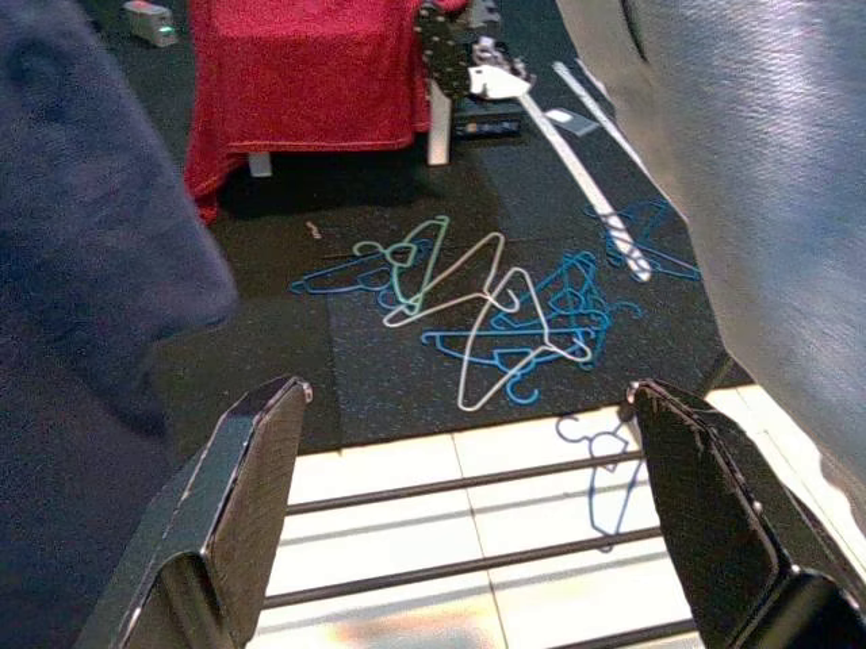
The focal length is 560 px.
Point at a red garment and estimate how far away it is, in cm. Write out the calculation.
Location: (295, 75)
Opposite edges: (194, 111), (428, 111)
Span in the image = 428 - 194 = 234 px
Actual span ~ 46.7 cm
Depth = focal length * actual span / span in the image = 560 * 46.7 / 234 = 111.8 cm
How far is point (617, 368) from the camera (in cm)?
102.0
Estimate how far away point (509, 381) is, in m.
0.986
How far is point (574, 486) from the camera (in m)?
0.867
